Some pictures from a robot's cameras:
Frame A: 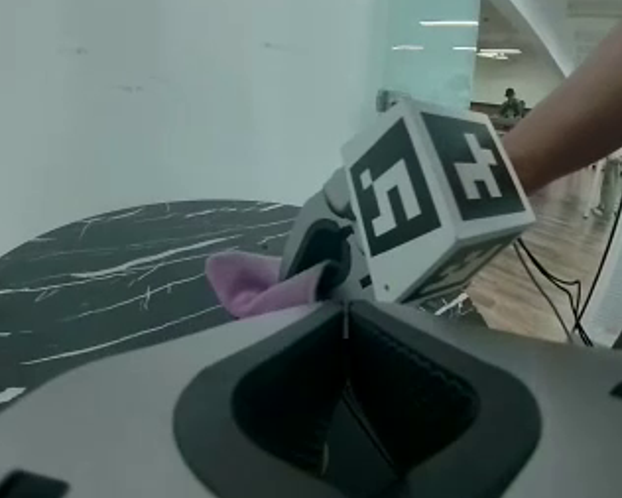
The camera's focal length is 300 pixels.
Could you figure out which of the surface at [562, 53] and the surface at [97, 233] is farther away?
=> the surface at [562, 53]
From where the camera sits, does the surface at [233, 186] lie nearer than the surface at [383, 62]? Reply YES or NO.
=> YES
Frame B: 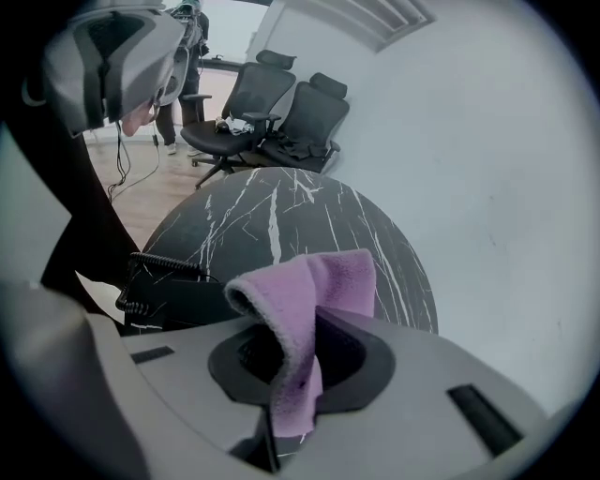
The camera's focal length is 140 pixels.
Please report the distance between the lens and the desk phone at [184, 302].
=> 0.125 m
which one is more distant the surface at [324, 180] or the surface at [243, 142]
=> the surface at [243, 142]
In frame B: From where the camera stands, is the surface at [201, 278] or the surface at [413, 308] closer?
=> the surface at [201, 278]
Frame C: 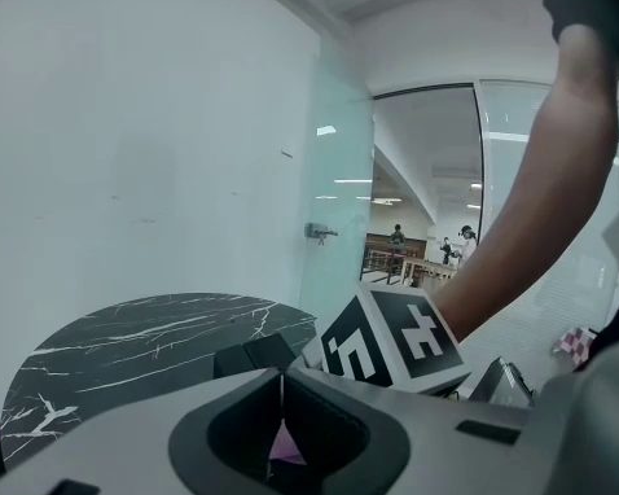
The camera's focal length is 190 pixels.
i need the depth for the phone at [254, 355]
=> 0.249 m
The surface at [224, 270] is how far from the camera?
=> 0.793 m
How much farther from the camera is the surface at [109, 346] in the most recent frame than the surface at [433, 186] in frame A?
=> 0.156 m
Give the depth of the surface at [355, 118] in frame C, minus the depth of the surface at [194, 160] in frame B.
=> 0.413 m
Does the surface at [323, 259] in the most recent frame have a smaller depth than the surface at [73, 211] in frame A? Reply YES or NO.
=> NO
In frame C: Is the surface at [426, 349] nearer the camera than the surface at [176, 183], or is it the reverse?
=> the surface at [426, 349]
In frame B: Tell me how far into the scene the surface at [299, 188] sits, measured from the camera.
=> 0.369 m
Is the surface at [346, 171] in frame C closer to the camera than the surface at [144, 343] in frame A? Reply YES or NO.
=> NO
